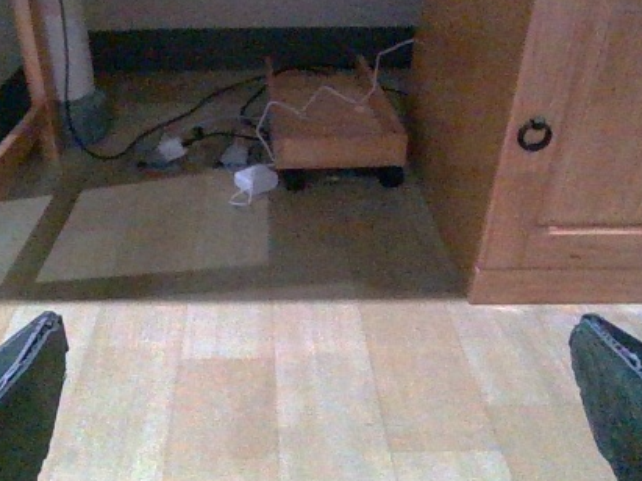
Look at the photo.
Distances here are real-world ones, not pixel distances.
If I drew a straight line from the point at 16,299 to the point at 150,180, how long would it be?
Answer: About 38.6 centimetres
Distance from camera to the point at 217,303: does it exceed 40 centimetres?
Answer: Yes
Is it more than 110 centimetres from the camera to the point at 255,452?
Answer: No
How far from the point at 114,319 is the point at 255,452?
Answer: About 30.4 centimetres
closer one? the point at 30,35 / the point at 80,400
Answer: The point at 80,400
What's the straight distance from the point at 80,400 over to the point at 30,35?
Answer: About 71.5 centimetres
Next: the point at 150,180 or the point at 16,299, which is closer to the camera?
Answer: The point at 16,299
i need the depth for the point at 114,319
Answer: About 89.0 centimetres
